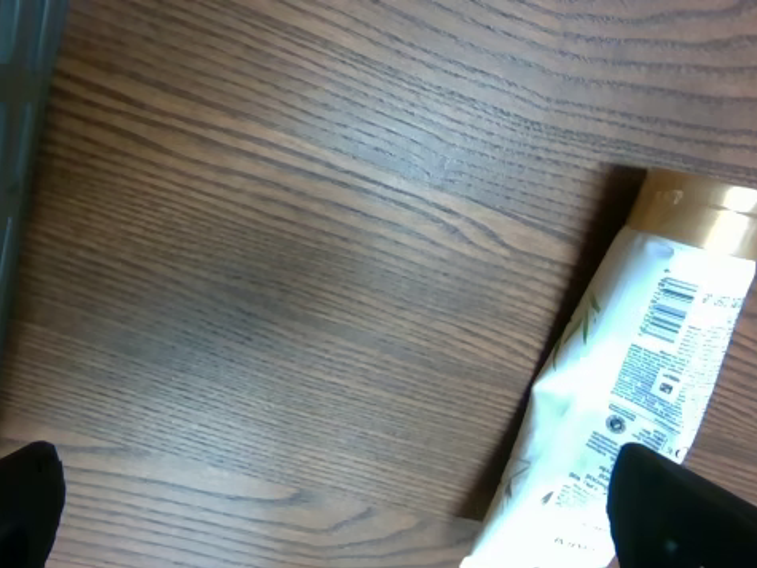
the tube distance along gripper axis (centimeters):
12.3
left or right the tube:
right
